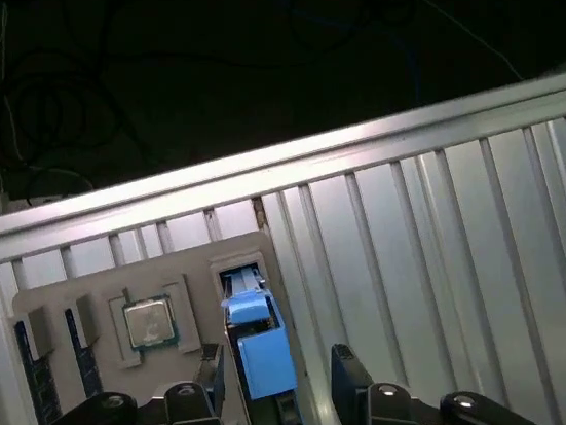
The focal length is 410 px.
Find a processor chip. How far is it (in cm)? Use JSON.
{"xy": [148, 317], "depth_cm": 30.6}
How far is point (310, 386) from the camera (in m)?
0.332
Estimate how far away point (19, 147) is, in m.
1.147
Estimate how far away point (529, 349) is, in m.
0.341
